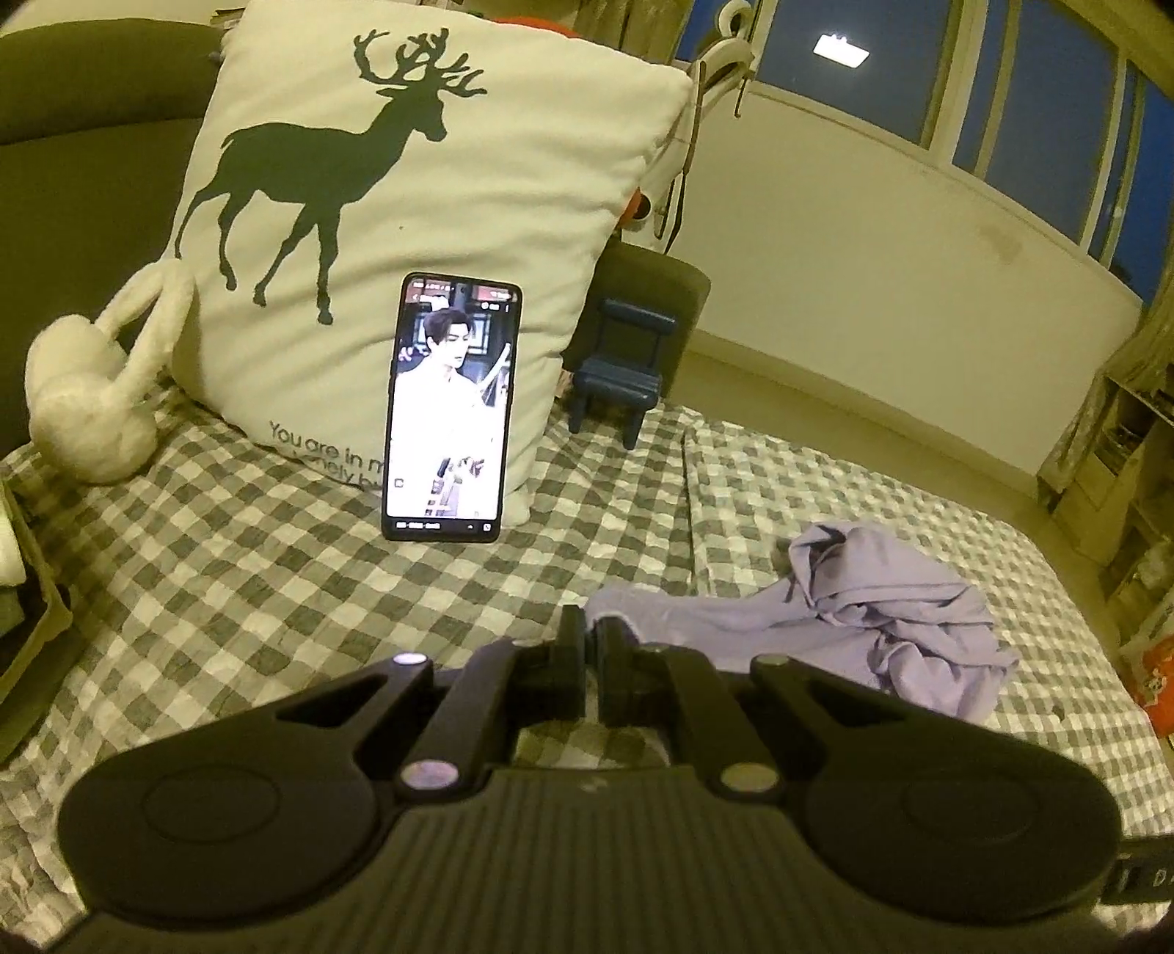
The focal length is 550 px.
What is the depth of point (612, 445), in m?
0.446
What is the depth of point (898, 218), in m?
1.477
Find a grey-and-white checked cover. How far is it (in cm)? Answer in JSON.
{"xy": [756, 488], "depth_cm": 41.9}
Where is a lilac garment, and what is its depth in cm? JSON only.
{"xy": [866, 607], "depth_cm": 28.4}
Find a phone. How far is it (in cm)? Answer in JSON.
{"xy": [450, 392], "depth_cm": 29.7}
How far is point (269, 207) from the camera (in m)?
0.260
